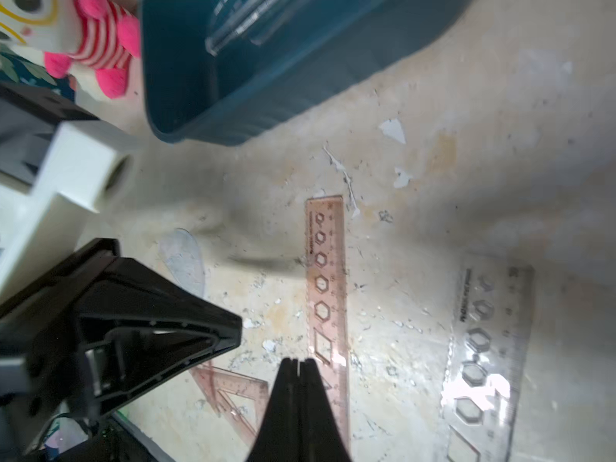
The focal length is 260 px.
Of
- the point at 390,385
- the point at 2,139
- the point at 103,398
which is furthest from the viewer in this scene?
the point at 390,385

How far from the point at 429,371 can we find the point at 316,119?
0.17m

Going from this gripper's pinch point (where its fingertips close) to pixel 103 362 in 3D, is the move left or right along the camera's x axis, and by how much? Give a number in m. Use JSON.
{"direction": "left", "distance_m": 0.089}

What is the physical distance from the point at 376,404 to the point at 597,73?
19.3 cm

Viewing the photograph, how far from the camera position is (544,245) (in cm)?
12.7

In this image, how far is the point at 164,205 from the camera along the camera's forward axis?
31.9 centimetres

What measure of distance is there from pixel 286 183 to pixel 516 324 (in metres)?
0.16

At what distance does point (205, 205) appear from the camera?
271 millimetres

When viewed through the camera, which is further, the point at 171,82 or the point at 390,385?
the point at 171,82

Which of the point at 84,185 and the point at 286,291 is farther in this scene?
the point at 286,291

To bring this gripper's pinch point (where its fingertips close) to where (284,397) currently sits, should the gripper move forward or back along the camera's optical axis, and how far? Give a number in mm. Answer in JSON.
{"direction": "back", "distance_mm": 21}

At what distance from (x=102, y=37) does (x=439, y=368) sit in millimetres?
476

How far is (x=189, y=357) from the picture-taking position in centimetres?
14.0

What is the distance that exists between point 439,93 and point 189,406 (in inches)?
14.07

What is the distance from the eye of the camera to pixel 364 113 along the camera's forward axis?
174 millimetres

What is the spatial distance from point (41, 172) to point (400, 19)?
16.3 centimetres

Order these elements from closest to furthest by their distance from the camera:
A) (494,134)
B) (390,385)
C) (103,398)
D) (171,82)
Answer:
(103,398) < (494,134) < (390,385) < (171,82)

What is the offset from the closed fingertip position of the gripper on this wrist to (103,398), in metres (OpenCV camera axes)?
(-0.090, 0.023, 0.020)

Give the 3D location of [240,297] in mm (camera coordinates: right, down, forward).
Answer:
(-63, 57, 240)

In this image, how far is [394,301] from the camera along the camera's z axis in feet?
0.54

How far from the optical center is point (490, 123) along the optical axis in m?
0.14

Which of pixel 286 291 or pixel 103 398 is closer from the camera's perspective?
pixel 103 398

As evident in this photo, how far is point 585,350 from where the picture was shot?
0.12m

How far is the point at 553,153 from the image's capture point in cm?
12.5

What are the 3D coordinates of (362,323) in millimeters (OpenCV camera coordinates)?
(36, 57, 175)

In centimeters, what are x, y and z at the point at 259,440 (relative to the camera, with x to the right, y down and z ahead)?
(-1.2, 4.7, 6.3)

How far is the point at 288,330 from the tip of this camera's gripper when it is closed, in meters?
0.12
